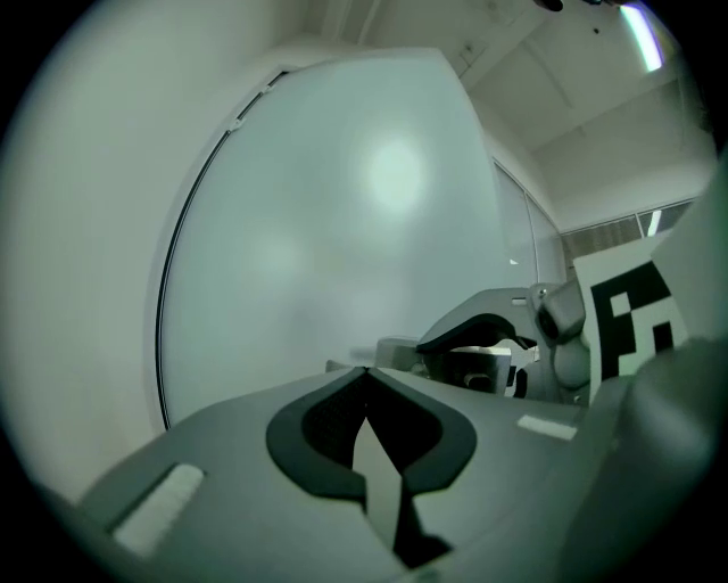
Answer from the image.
lens-to-spot at <283, 282> distance (cm) = 48.6
range to the spot at <387, 183> (cm) = 61.0
extra camera distance the spot at <516, 219> compared to the spot at <305, 323> (cm) = 41.2
viewer distance to the spot at <360, 206> (cm) = 57.0
Euclidean the spot at <253, 249>–the spot at <305, 323> (cm) = 27.9
the spot at <232, 353> camera range (cm) = 42.5
the spot at <253, 249> range from camera (cm) = 46.3
